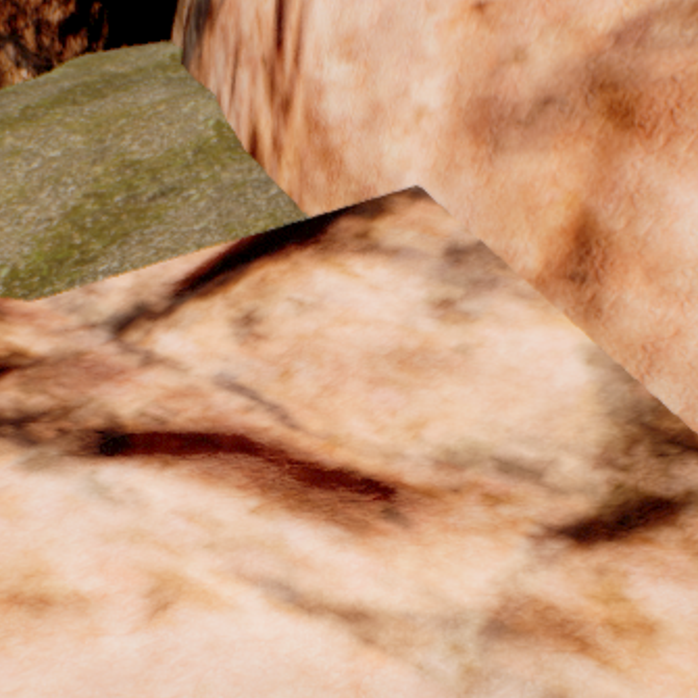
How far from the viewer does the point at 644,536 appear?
2.99 meters

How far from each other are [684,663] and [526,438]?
1315 mm

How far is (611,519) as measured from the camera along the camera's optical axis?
3.07m

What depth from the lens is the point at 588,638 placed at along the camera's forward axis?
250 cm

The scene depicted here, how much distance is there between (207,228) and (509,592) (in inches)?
182

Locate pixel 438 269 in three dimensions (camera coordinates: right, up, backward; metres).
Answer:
(0.57, 0.47, -4.39)

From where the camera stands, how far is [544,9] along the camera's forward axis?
4184 mm

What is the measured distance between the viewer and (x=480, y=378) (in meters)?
3.75

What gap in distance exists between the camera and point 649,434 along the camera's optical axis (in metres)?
3.37

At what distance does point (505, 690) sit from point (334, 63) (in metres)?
5.03

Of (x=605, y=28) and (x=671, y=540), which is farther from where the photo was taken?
(x=605, y=28)

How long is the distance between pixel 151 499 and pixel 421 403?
1522 millimetres

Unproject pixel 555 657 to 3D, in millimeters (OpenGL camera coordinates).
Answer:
(791, -1182, -2410)

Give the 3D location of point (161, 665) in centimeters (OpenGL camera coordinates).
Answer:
(-71, -120, -235)

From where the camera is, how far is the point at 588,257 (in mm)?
3883

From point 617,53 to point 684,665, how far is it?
3039 millimetres

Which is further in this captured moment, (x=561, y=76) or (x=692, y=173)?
(x=561, y=76)

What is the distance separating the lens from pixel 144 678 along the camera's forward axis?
2.30 metres

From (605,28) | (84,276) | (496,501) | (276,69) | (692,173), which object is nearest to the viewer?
(496,501)

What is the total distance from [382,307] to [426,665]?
2.34 metres

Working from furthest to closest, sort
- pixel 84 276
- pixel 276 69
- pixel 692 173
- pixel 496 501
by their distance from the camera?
pixel 276 69, pixel 84 276, pixel 692 173, pixel 496 501

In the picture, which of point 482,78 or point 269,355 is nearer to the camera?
point 269,355

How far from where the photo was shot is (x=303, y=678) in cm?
231
